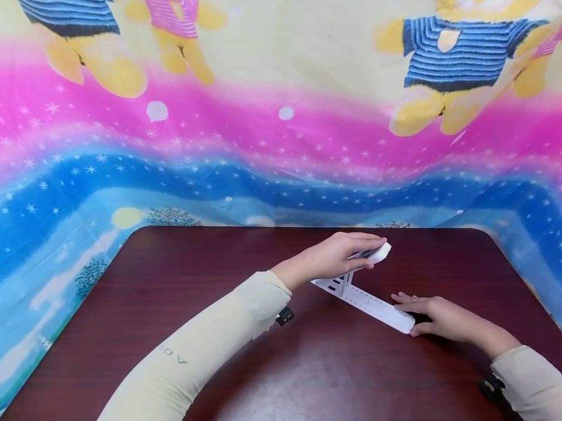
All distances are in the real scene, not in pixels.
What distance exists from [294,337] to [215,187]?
0.41m

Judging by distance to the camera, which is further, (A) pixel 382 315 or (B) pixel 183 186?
(B) pixel 183 186

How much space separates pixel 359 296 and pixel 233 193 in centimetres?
40.6

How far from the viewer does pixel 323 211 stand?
70.8cm

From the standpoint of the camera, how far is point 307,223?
2.539 feet

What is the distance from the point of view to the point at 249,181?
2.195 ft

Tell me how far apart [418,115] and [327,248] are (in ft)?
0.97

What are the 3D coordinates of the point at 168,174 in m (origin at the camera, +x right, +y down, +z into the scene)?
(-0.247, -0.089, 0.632)

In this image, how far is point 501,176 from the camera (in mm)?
601

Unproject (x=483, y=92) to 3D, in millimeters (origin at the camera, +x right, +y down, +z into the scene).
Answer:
(330, -214, 421)

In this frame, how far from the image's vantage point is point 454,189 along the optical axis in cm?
66.3

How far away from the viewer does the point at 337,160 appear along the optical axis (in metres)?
0.56

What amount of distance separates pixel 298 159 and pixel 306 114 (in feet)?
0.34

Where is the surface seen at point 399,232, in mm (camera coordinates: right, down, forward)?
(357, 75, 803)

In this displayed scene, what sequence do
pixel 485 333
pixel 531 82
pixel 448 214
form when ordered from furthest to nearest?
pixel 448 214
pixel 531 82
pixel 485 333

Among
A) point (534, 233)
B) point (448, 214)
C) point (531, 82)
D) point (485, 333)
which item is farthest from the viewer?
point (448, 214)

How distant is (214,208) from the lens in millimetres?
720

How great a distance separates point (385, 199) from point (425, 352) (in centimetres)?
36.9

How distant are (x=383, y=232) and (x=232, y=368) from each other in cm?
54.5

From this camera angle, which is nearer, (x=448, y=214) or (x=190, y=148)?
(x=190, y=148)

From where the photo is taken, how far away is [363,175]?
1.895ft

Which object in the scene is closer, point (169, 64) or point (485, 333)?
point (485, 333)

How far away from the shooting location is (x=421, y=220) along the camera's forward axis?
2.465ft
